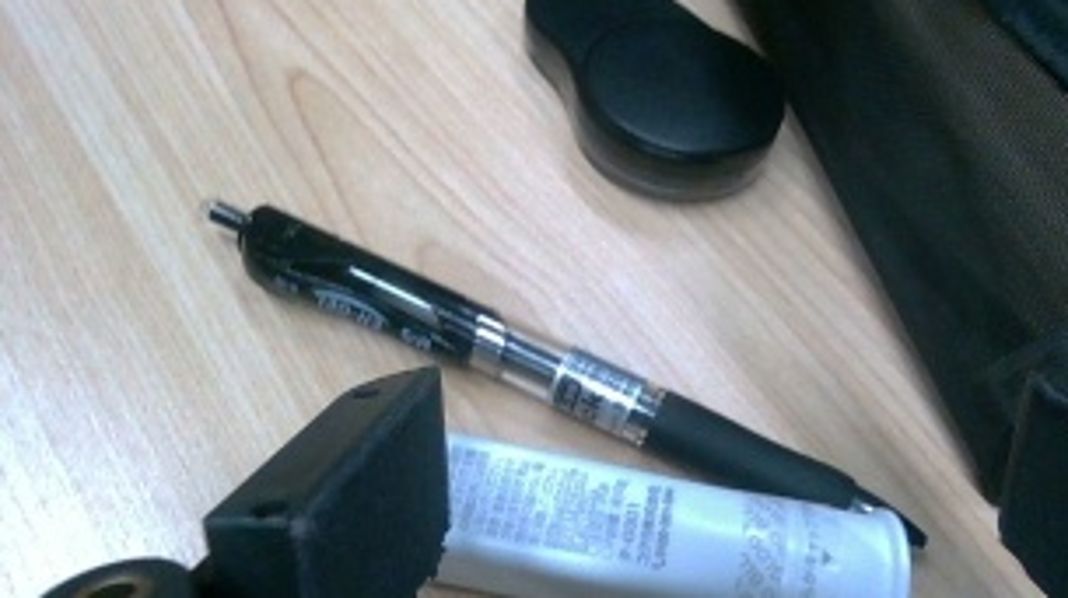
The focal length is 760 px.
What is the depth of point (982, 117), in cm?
13.2
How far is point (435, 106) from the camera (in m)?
0.18
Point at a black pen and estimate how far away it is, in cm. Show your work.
Pixel: (302, 264)
Opposite edges: (551, 404), (576, 350)
Span in pixels = √((576 − 551)² + (404 − 350)²) = 60 px
True span ≈ 1.1 cm
Distance from the camera = focal length × true span / span in pixels = 760 × 1.1 / 60 = 13.9 cm
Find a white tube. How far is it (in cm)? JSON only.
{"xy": [761, 571], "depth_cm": 11.3}
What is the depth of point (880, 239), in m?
0.17
